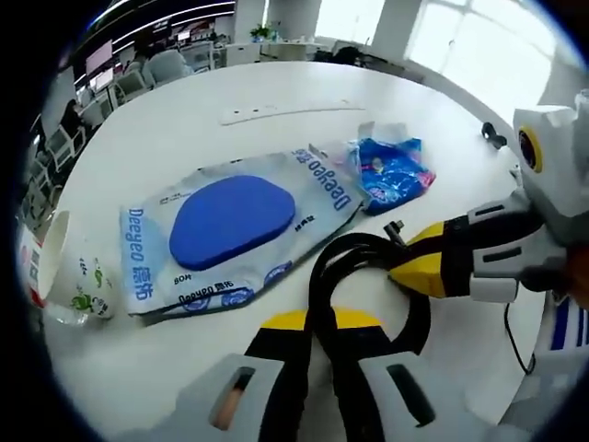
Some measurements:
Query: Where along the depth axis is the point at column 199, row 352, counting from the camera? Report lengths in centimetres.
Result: 9.8 cm.
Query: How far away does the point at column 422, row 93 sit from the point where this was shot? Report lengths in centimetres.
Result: 71.2 cm.
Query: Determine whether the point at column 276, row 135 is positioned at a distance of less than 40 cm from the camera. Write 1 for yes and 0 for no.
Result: 1
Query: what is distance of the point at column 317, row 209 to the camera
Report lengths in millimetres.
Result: 164 mm.
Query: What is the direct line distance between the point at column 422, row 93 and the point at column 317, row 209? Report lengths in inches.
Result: 40.7 in.
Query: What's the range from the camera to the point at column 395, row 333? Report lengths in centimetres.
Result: 12.5 cm.
